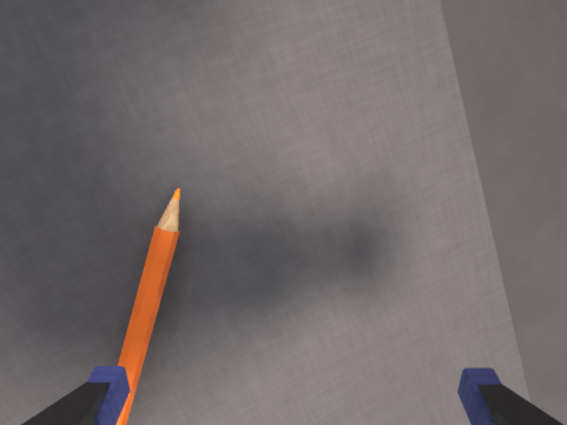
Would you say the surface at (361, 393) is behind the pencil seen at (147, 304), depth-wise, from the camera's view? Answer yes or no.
Yes

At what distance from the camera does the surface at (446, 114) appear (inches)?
6.5 in

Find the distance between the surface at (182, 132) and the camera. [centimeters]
14.1 cm

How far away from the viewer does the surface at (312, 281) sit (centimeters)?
16.6 cm

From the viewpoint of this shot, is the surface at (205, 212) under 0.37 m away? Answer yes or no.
Yes

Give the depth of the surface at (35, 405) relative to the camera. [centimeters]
14.8 cm

